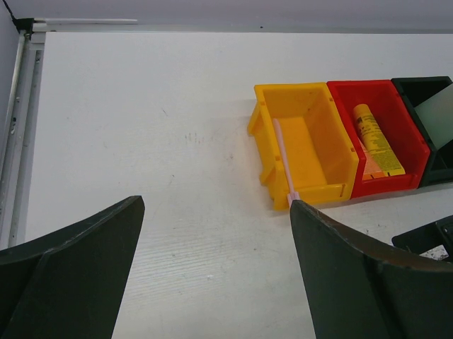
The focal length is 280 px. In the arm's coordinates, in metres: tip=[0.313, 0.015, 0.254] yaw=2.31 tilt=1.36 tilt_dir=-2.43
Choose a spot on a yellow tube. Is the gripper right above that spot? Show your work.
Yellow tube: at (373, 139)
Going straight down, the gripper lands at: (195, 268)
Error right in the image: about 0.272 m
Error up in the image: about 0.203 m
Image right, in the arm's axes = (cos(yaw), sin(yaw)) = (cos(2.31), sin(2.31)) = (-0.674, 0.739)
Image up, in the arm's axes = (-sin(yaw), cos(yaw)) = (-0.739, -0.674)
Move = error right * image right + error up * image up = 0.272 * (-0.674, 0.739) + 0.203 * (-0.739, -0.674) = (-0.333, 0.064) m
Goal = tip + move = (0.313, 0.015) + (-0.333, 0.064) = (-0.020, 0.079) m
Length of the move = sqrt((-0.333)^2 + 0.064^2) = 0.339 m
Lined up (within 0.02 m)? 0.339 >= 0.02, so no
